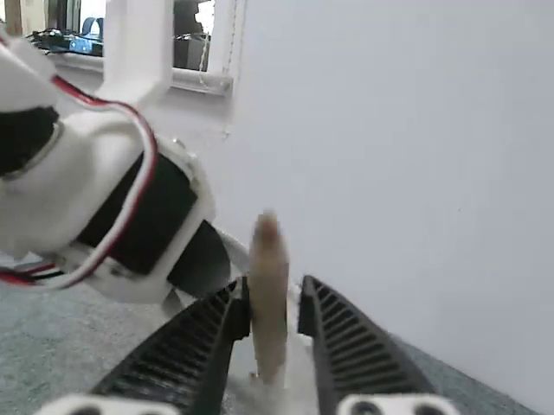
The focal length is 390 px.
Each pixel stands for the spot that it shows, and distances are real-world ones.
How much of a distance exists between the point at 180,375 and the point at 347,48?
553mm

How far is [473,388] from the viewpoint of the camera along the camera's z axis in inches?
18.89

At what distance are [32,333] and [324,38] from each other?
1.723 feet

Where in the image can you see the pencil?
(269, 295)

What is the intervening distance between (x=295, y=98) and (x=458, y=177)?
10.92 inches

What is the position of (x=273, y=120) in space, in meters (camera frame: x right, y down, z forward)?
(-0.019, -0.149, 0.661)

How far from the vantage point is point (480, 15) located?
44.7 cm

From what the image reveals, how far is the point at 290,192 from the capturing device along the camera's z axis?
0.658 meters

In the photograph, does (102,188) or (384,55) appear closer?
(102,188)

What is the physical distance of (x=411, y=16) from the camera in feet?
1.626

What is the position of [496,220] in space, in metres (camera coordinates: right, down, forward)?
(0.254, 0.015, 0.469)

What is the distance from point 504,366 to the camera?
48.5cm

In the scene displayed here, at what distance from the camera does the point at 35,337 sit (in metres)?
0.394

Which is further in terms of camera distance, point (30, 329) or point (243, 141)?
point (243, 141)

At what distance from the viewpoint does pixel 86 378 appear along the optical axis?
0.356 meters

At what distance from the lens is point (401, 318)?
22.09 inches

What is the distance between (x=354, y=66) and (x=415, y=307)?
1.152ft

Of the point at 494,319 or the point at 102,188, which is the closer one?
the point at 102,188
